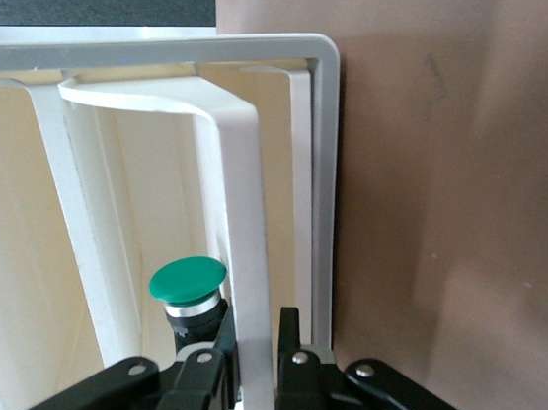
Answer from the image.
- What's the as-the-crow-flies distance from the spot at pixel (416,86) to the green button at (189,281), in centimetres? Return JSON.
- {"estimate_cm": 13.4}
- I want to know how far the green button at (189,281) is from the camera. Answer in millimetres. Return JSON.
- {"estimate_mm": 179}
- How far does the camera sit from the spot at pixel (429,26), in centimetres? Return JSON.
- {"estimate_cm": 14.8}
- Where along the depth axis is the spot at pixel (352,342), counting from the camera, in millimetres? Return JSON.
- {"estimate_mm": 262}
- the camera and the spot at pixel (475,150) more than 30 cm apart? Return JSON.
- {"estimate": false}
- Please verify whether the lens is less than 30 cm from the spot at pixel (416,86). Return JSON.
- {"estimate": true}
